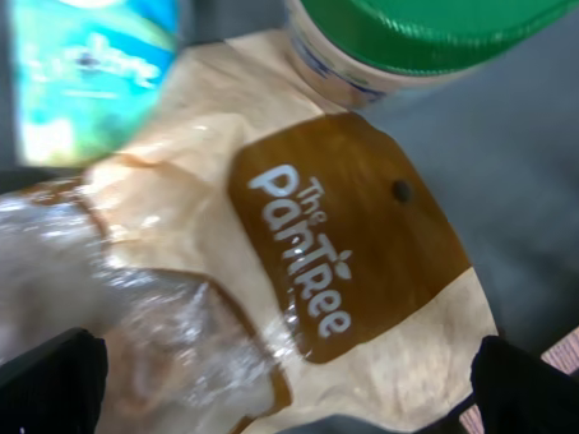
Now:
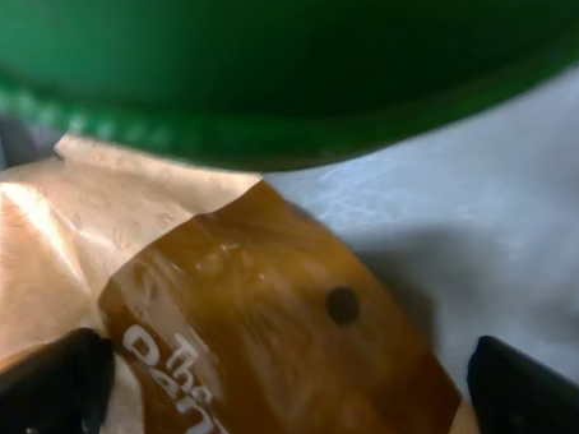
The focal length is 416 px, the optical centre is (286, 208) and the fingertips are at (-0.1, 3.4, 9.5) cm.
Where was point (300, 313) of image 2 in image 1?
[377, 188]
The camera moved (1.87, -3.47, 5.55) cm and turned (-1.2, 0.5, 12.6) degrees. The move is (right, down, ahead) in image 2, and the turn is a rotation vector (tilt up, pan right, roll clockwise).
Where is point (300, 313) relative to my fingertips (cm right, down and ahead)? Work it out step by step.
Match in image 1: (377, 188)
Lens distortion: small
Without the rotation = (377, 188) rotated by (1.2, -0.5, -12.6) degrees = (366, 160)
Shift in y = 160 − 313 = -153 px
Pixels from centre = 160 − 208 = -48 px
Depth = (focal length × move down − pixels from centre × move ahead) / shift = (416 × (-3.47) − (-48) × 5.55) / (-153) = (-1443.52 − (-266.4)) / (-153) = -1177.12 / (-153) = 7.7 cm
Right of the camera = (x − centre x) × depth / focal length = (300 − 286) × 7.7 / 416 = 0.3 cm
Down from the camera = (y − centre y) × depth / focal length = (313 − 208) × 7.7 / 416 = 1.9 cm
Offset = (right, down, depth) − fingertips = (0.3, 1.9, 7.7) − (-0.1, 3.4, 9.5) = (0.4, -1.5, -1.8) cm
Between the fingers? no
